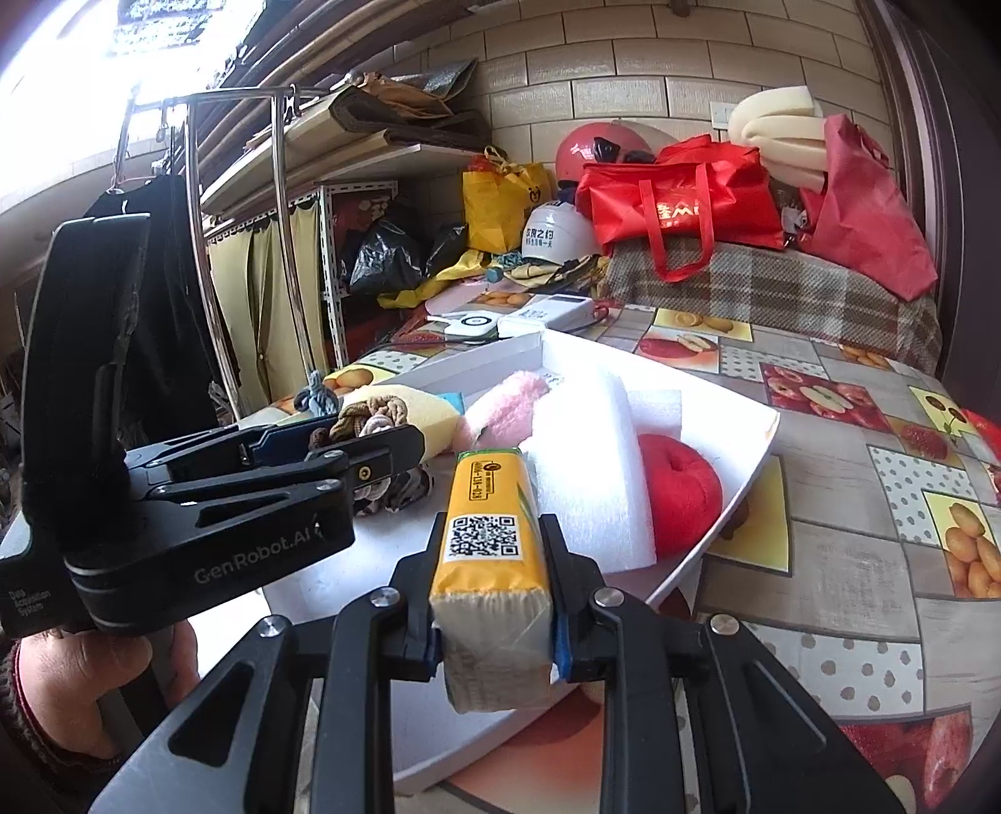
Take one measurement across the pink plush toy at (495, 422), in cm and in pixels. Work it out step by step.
Real span ≈ 6.8 cm
Edges: (457, 452), (547, 384)
Apparent span = √((547 − 457)² + (452 − 384)²) = 113 px
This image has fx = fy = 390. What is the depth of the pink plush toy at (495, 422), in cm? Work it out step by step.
Depth = focal length × real span / apparent span = 390 × 6.8 / 113 = 23.5 cm
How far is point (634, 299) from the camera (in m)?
0.719
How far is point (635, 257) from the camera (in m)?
0.674
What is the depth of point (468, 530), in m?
0.093
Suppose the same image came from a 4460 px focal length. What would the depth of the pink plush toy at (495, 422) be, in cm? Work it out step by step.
Depth = focal length × real span / apparent span = 4460 × 6.8 / 113 = 268.4 cm
